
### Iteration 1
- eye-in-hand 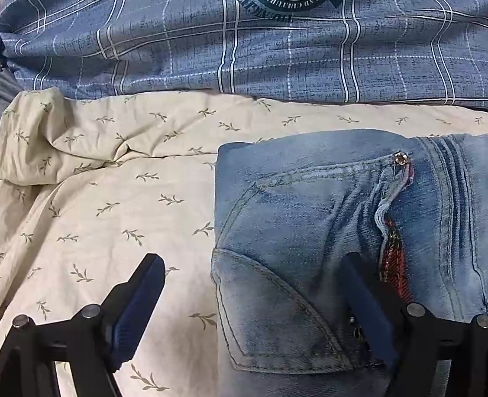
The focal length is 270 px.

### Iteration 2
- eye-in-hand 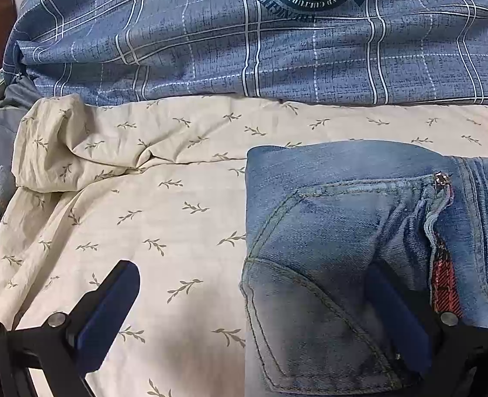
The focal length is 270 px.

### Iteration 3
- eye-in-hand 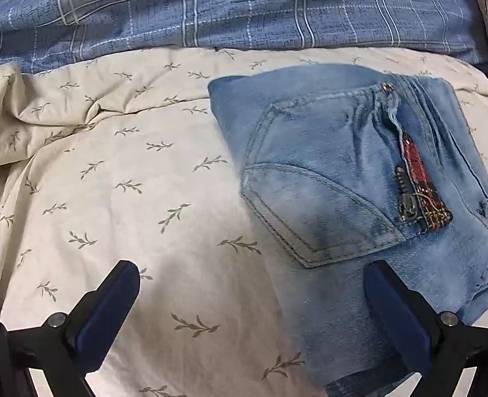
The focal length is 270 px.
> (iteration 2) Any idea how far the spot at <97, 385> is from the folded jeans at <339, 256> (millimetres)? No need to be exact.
169 millimeters
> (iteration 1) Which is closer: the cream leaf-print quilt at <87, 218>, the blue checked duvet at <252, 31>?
the cream leaf-print quilt
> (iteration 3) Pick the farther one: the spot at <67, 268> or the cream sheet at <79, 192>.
the cream sheet at <79, 192>
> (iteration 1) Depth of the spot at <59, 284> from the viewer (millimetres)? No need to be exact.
173 millimeters
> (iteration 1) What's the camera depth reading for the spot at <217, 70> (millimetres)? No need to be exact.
296 millimeters
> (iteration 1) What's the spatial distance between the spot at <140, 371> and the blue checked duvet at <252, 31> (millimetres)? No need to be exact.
355 millimeters
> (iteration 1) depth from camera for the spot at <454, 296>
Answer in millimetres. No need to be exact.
98 millimeters
